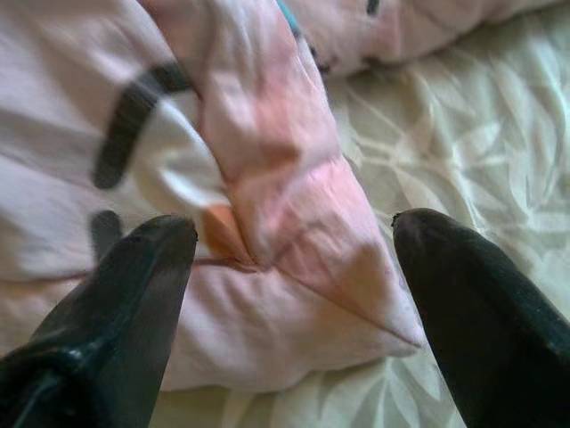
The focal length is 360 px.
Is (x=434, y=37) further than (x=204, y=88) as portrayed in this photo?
Yes

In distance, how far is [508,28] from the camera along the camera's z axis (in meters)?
0.17

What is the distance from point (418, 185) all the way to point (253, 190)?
7.3 cm

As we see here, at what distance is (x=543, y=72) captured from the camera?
16.7 centimetres

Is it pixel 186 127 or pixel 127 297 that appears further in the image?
pixel 186 127

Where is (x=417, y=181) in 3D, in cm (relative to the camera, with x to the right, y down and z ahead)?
(5.6, -1.2, 14.5)

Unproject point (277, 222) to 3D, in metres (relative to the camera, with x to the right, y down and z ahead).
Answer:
(-0.001, 0.004, 0.112)

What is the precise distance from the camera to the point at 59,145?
0.10 m

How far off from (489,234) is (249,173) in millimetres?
104

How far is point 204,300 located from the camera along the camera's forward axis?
112 mm

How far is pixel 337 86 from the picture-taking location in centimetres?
14.6

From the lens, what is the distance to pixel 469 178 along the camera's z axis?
15.0 centimetres

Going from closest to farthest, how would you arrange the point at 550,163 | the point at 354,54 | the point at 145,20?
the point at 145,20
the point at 354,54
the point at 550,163

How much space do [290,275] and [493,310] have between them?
61mm

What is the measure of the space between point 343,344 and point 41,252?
0.320 feet

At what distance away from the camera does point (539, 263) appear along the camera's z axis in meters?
0.15

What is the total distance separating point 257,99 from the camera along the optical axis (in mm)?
108

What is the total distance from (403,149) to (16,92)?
5.20 inches

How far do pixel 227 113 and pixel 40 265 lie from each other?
73 millimetres

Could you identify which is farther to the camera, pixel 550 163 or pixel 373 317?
pixel 550 163

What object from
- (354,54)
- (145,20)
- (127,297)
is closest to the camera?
(127,297)

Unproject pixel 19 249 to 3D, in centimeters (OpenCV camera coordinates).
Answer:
(-7.7, 1.1, 10.4)

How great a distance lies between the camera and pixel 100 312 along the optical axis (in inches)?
2.24
